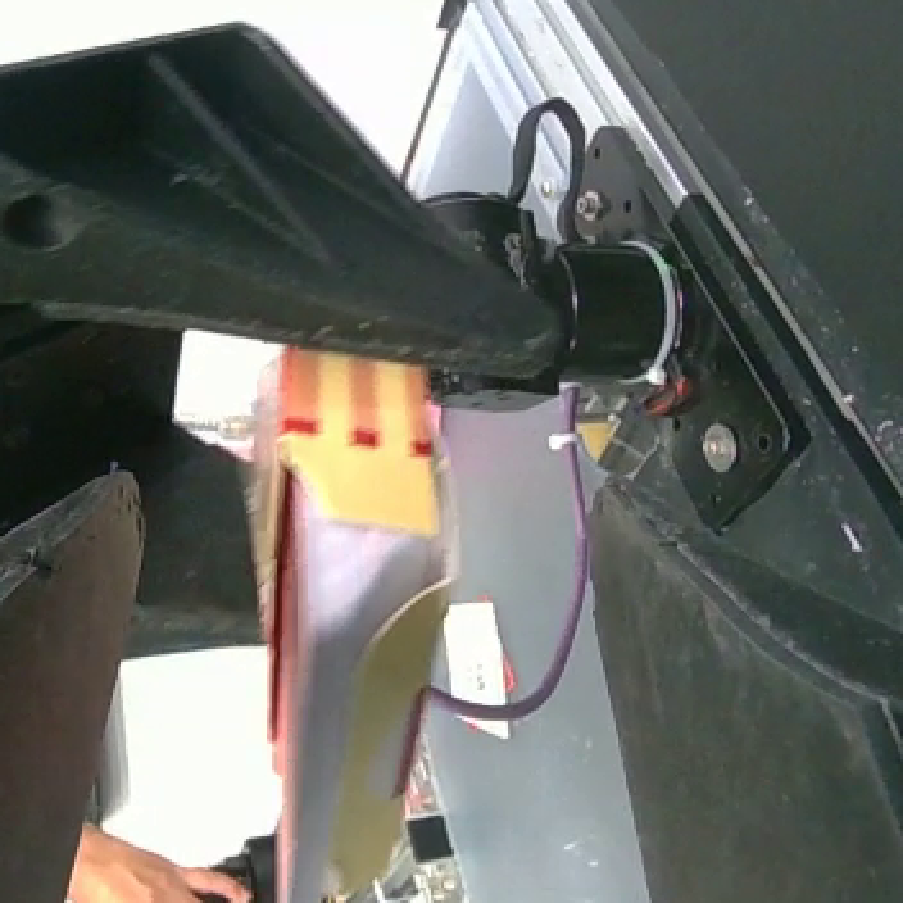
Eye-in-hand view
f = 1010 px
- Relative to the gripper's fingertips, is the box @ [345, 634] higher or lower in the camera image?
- lower
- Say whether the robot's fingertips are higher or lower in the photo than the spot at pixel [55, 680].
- higher
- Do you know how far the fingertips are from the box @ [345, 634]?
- 24 mm
